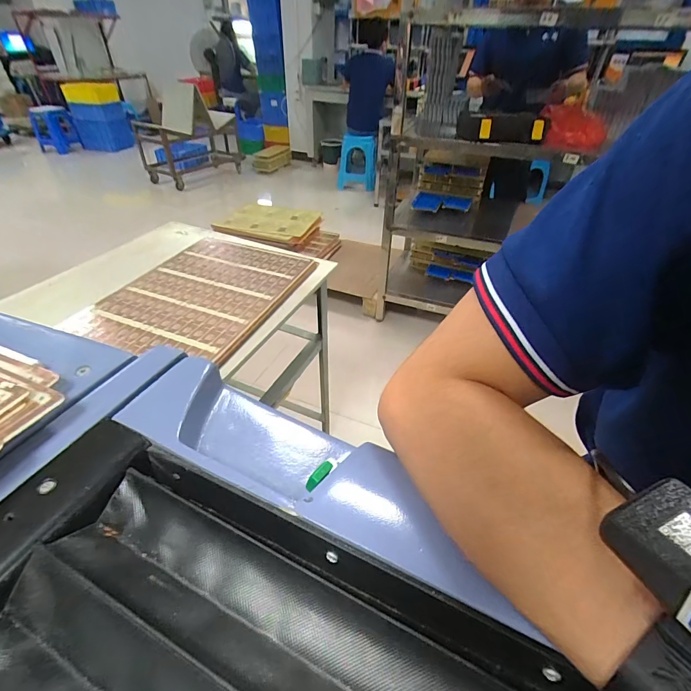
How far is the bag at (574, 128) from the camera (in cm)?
127.7
